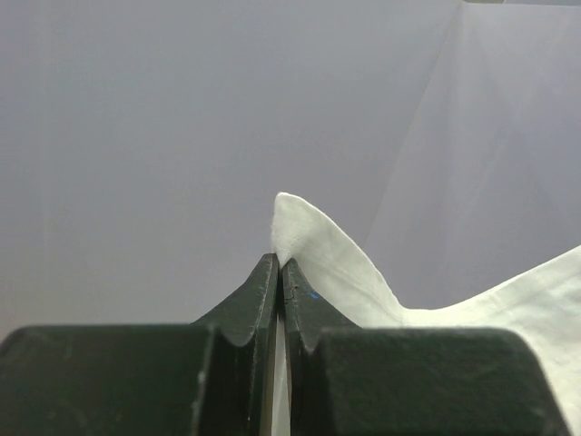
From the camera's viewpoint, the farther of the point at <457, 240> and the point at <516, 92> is the point at <457, 240>.
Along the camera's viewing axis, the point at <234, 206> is 30.4 inches out.
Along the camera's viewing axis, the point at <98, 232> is 25.0 inches out.
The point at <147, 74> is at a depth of 22.3 inches.
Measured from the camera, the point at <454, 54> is 33.3 inches away.
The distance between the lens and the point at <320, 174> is 34.3 inches.
